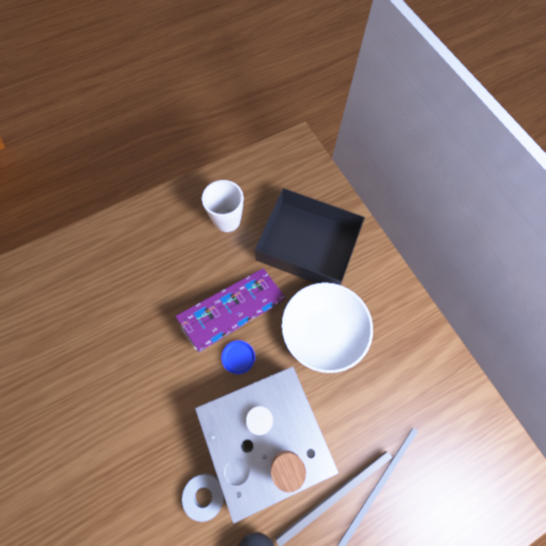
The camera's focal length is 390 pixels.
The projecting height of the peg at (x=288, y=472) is 6 cm.
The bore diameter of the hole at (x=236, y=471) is 4 cm.
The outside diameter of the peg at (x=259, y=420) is 4 cm.
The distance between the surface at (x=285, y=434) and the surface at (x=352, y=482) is 16 cm.
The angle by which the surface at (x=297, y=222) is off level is 0°.
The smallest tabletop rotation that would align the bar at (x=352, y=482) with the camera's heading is 53°.
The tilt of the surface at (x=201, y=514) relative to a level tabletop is 0°.
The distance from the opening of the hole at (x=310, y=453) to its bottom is 2 cm.
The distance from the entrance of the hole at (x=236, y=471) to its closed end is 1 cm.
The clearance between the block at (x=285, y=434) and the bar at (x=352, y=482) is 3 cm.
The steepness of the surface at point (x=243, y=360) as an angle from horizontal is 0°.
